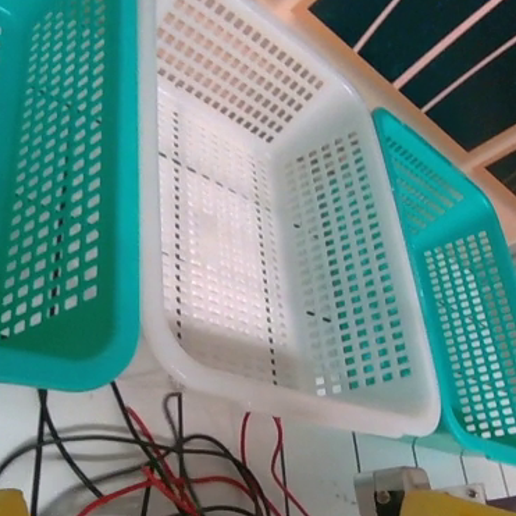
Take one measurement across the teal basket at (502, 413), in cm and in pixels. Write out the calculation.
Physical size ≈ 35.2 cm
Opposite edges: (395, 119), (505, 462)
Size in the image = sqrt((505 - 395)^2 + (462 - 119)^2) = 360 px
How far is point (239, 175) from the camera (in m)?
0.527
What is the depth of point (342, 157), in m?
0.522
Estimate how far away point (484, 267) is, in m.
0.668
